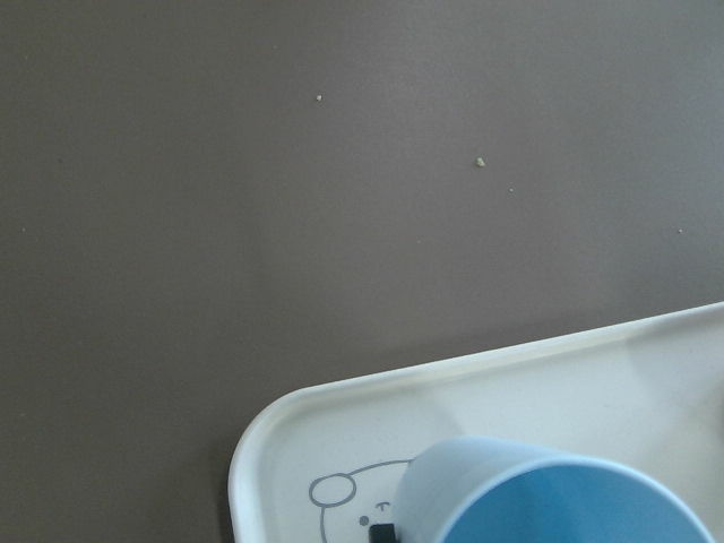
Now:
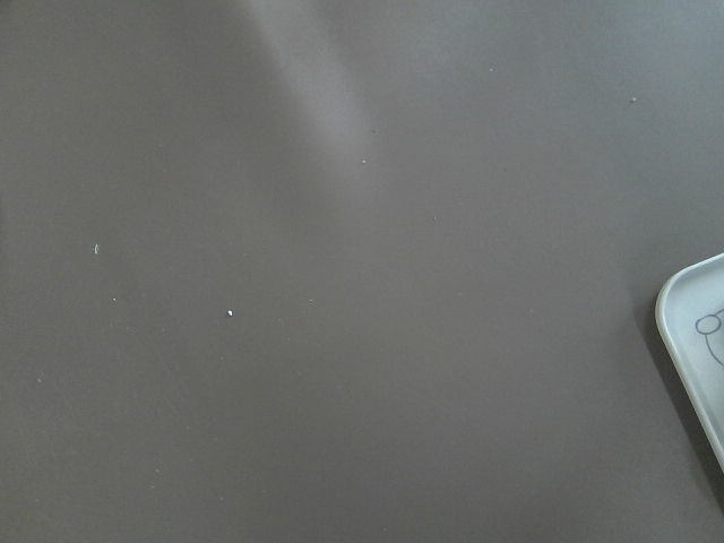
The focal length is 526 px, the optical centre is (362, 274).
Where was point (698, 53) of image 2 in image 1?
[439, 56]
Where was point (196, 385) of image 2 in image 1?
out of view
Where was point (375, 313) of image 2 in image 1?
out of view
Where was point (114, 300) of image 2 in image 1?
out of view
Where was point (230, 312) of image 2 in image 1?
out of view
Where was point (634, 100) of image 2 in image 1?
[316, 101]
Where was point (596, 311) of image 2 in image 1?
[143, 437]
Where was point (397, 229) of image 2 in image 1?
out of view
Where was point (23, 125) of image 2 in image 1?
out of view
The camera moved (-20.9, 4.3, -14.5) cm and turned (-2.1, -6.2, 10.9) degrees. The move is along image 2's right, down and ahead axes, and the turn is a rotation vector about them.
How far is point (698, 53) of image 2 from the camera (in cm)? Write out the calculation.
Match in image 1: (439, 56)
Lens distortion: small
With the camera's turn undone = (439, 56) rotated by (2.1, 6.2, -10.9) degrees = (453, 12)
Disparity in x = 453 - 698 = -245 px
Pixels from centre = 453 - 362 = 91 px
Depth = (focal length * move right - pixels from centre * move ahead) / disparity = (526 * (-20.9) - 91 * (-14.5)) / (-245) = (-10993.4 - (-1319.5)) / (-245) = -9673.9 / (-245) = 39.5 cm
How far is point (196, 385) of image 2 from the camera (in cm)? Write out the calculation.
Match in image 1: out of view, so can't triangulate
Estimated depth ≈ 34.0 cm
